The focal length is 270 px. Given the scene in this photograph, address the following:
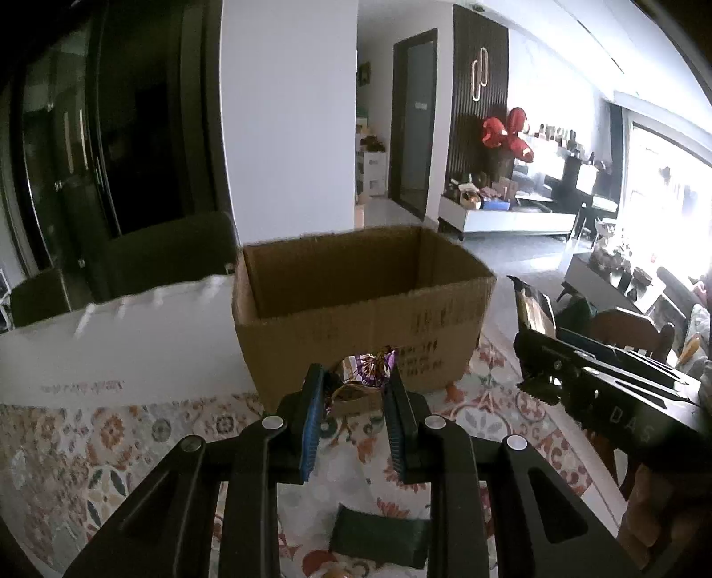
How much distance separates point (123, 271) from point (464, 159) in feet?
8.32

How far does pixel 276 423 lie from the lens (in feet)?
0.24

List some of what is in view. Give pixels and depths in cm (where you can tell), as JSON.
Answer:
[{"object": "open cardboard box", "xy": [356, 307], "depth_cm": 19.3}, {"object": "tablecloth", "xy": [111, 445]}, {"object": "dark green packet", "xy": [378, 534], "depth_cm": 17.3}]

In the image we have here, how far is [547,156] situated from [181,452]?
3.51 meters

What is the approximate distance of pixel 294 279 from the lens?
324 mm

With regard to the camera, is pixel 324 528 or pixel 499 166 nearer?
pixel 324 528

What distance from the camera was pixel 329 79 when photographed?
2.934ft

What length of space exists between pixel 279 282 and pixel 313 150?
1011 mm

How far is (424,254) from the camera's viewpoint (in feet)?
1.14

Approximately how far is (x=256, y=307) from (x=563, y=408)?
16.90 inches

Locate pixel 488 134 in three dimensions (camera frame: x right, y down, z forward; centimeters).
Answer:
(118.8, -147.6, 185.0)

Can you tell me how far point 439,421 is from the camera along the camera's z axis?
7.4 cm

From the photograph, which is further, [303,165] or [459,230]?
[459,230]

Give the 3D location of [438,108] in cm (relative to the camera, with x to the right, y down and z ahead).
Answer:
(76.7, -174.8, 192.3)

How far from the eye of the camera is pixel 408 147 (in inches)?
109.65

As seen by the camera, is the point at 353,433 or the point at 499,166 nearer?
the point at 353,433

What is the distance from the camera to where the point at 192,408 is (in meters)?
0.28

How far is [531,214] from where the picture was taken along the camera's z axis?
218.2 centimetres
